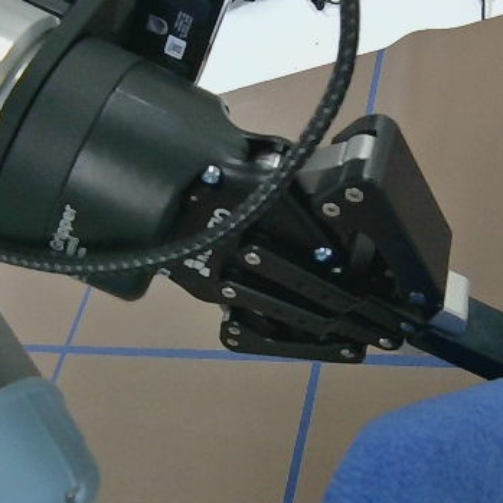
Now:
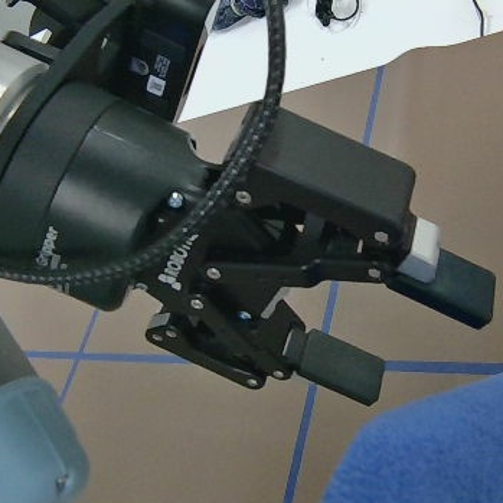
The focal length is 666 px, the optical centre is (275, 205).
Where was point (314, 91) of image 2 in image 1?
[307, 76]
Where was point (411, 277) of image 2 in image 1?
moved
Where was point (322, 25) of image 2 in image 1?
[316, 9]
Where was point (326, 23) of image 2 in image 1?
[320, 7]
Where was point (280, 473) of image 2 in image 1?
[279, 473]
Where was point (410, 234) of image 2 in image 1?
moved
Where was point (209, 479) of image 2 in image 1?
[204, 479]
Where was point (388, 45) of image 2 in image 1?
[385, 29]
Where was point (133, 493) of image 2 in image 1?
[124, 493]
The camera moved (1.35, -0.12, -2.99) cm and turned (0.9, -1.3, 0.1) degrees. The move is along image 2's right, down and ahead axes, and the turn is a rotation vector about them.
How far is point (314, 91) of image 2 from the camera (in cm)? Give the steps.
In image 1: (307, 76)
Lens distortion: small
With the camera's turn undone = (307, 76) rotated by (-0.9, 1.3, -0.1) degrees = (322, 87)
Parallax in x = 322 - 314 = 8 px, too small to triangulate
Depth ≈ 92.3 cm
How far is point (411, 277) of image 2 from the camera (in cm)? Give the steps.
In image 1: it moved, so can't triangulate
Depth ≈ 25.2 cm
